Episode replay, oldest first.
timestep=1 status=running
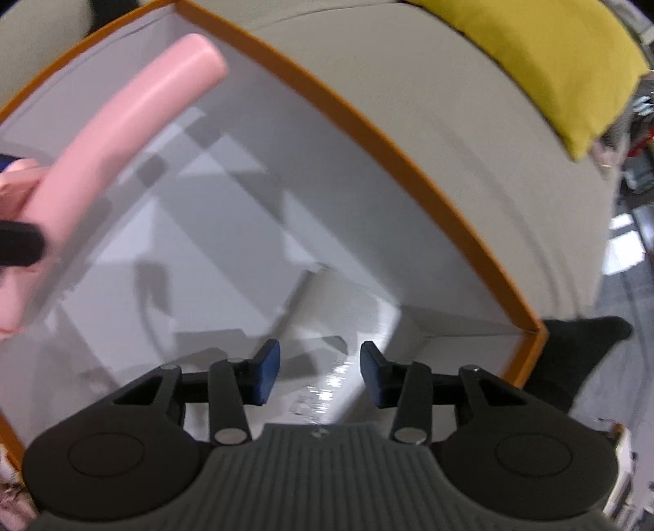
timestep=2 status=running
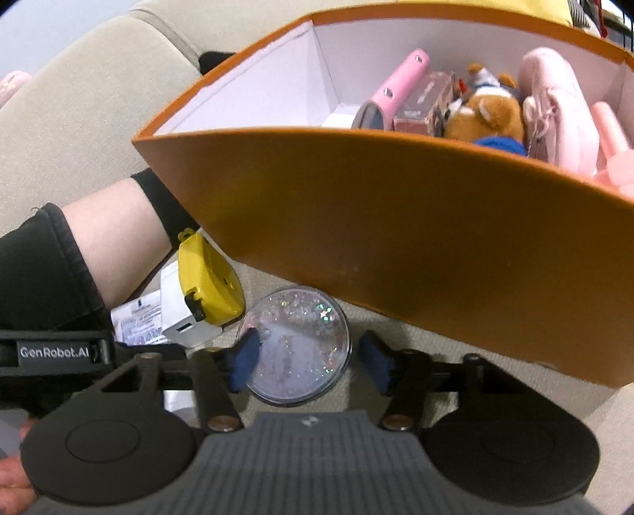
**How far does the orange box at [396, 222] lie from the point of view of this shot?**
8.7 centimetres

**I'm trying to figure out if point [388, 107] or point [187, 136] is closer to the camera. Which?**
point [187, 136]

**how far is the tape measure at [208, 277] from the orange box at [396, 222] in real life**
12.3 centimetres

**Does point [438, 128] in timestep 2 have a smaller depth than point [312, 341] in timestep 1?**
yes

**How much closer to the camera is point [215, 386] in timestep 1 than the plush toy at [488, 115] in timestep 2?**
5.1 centimetres

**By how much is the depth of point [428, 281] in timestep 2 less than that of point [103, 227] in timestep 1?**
9.5 centimetres

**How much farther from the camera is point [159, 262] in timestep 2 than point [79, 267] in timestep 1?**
7.2 centimetres

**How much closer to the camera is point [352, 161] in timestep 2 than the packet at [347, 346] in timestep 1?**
14.6 centimetres

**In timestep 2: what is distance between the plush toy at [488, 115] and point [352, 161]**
11.8 centimetres

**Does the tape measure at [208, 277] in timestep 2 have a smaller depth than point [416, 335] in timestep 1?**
yes

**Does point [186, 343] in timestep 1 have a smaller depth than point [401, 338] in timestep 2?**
no

